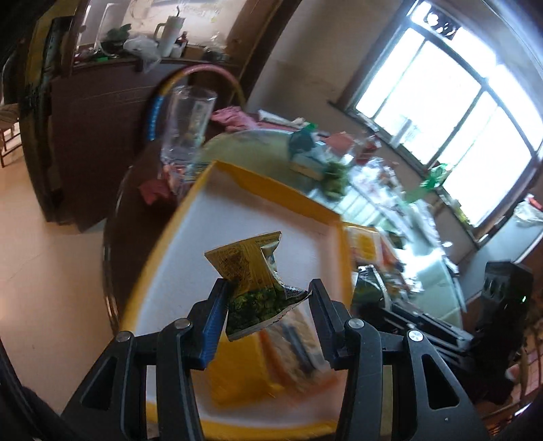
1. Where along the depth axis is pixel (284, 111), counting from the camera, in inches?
65.7 in.
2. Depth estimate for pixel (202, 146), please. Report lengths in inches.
15.6 in.
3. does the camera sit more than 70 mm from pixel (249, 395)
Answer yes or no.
Yes.
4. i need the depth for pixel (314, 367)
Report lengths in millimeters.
175 mm.
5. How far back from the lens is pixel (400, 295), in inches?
12.5 in.
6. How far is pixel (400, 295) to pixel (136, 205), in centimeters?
46.8 cm.
